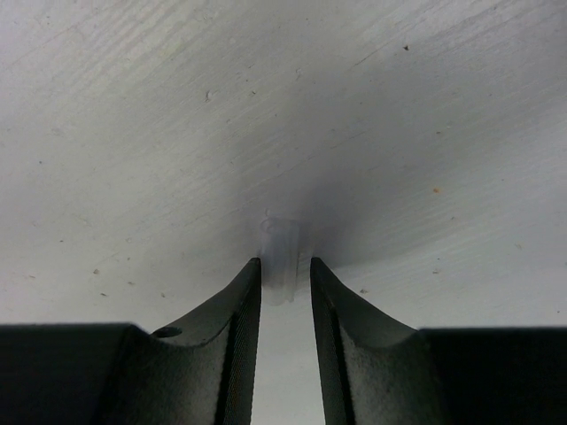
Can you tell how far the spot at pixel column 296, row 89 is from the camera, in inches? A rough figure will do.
4 in
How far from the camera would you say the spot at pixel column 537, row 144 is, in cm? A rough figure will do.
11 cm
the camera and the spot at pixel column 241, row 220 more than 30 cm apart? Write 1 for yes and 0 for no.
0
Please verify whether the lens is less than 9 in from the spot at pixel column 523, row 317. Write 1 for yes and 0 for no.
1
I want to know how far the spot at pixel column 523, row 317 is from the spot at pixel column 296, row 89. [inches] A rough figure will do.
6 in
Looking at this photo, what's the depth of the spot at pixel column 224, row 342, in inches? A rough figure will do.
3 in
